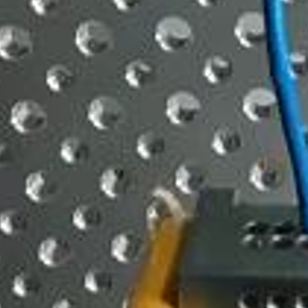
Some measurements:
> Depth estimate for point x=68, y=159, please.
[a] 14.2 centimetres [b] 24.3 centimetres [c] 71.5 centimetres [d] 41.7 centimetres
b
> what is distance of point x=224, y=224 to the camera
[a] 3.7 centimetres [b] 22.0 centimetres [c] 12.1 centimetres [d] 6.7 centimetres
c
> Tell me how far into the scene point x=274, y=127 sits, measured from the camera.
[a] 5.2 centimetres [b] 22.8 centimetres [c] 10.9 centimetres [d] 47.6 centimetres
b
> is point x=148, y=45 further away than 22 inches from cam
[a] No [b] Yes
a
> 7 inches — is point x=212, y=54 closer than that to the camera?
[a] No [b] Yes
a
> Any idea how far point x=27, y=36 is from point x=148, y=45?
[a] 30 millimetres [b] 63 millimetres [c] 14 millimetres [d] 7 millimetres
a
